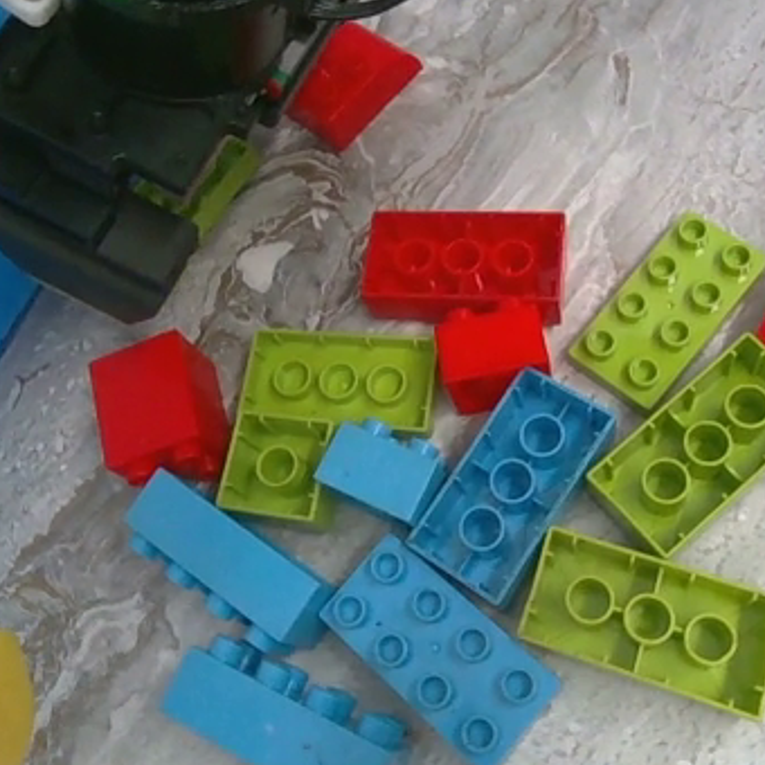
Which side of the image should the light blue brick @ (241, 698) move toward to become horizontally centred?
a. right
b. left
a

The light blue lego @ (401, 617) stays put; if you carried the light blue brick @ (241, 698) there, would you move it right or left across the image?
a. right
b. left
a

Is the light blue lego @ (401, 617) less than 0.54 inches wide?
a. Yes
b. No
b

